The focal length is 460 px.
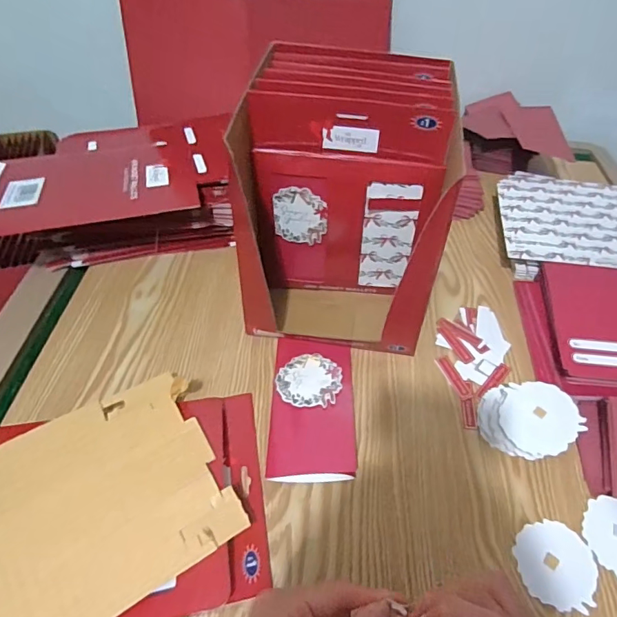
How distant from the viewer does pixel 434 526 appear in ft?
1.280

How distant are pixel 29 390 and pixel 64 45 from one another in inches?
25.88

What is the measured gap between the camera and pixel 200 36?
719 mm

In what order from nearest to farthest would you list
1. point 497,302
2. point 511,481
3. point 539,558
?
1. point 539,558
2. point 511,481
3. point 497,302

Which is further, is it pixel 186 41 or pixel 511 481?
pixel 186 41

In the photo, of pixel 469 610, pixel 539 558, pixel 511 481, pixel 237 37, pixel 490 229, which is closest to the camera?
pixel 469 610

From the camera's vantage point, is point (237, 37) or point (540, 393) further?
point (237, 37)

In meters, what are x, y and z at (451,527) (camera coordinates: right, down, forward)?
(0.127, 0.194, 0.388)

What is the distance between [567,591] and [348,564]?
0.591 ft

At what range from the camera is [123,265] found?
0.611m

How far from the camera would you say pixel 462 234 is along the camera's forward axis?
2.117 feet

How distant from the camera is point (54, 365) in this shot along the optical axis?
0.516 metres

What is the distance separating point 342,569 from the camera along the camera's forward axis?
14.62 inches

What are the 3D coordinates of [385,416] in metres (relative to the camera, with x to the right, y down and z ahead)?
(0.081, 0.113, 0.466)

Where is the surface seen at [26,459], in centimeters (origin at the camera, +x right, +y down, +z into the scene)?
(-24.1, 13.2, 42.4)

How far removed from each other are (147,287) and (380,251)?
0.941 ft

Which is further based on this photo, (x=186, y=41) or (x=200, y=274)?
(x=186, y=41)

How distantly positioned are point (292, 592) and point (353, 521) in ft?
0.521

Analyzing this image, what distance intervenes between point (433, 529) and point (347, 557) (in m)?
0.079

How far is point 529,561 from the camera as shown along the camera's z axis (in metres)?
0.365

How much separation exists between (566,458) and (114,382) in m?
0.464

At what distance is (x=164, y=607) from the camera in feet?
1.155

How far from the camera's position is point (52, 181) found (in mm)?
589
